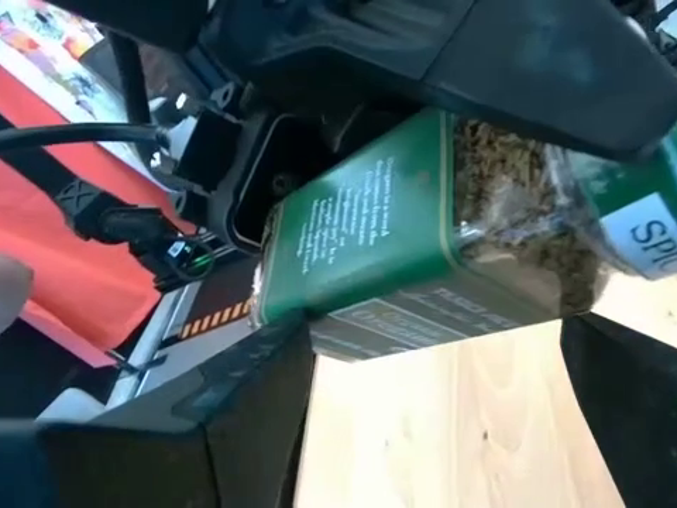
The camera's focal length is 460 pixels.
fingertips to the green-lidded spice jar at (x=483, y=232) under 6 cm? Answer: Yes
